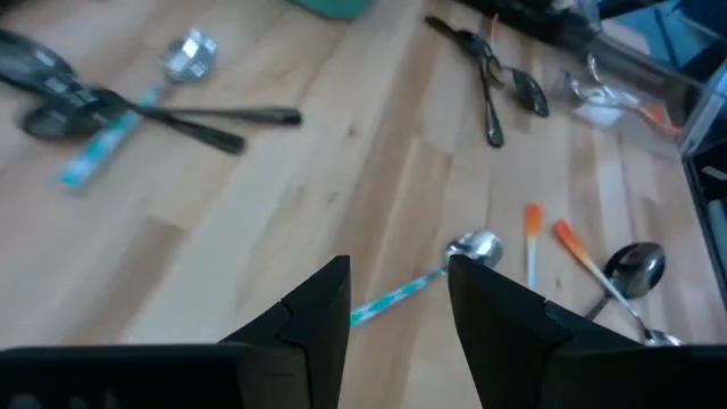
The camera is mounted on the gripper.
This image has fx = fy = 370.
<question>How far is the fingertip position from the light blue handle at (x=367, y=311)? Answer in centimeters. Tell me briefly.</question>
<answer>From the fingertips, the distance to the light blue handle at (x=367, y=311) comes to 16.6 cm.</answer>
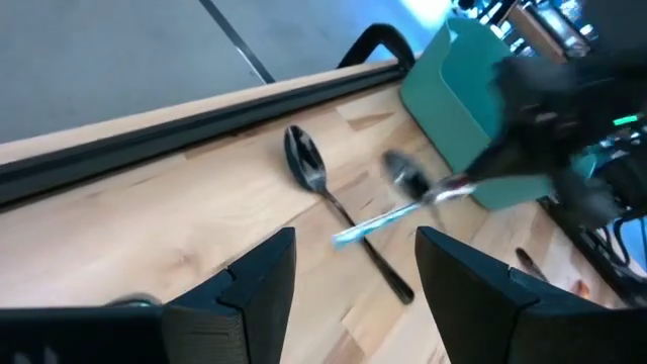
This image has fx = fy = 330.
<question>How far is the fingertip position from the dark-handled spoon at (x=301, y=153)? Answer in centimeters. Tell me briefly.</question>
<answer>From the fingertips, the distance to the dark-handled spoon at (x=301, y=153) comes to 20.9 cm.</answer>
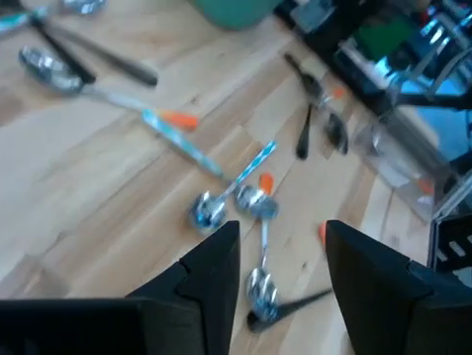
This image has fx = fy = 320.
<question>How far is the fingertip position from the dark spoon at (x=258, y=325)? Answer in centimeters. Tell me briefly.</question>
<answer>From the fingertips, the distance to the dark spoon at (x=258, y=325) comes to 22.6 cm.</answer>
